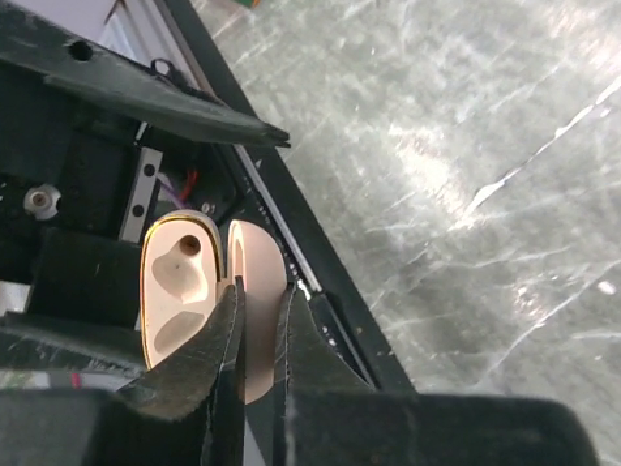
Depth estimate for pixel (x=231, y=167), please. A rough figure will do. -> 19 in
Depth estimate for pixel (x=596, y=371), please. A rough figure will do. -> 11 in
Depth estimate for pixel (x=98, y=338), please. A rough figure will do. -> 7 in
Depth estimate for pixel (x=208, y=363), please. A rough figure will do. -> 3 in
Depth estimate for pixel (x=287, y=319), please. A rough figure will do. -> 4 in
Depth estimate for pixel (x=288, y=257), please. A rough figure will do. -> 17 in
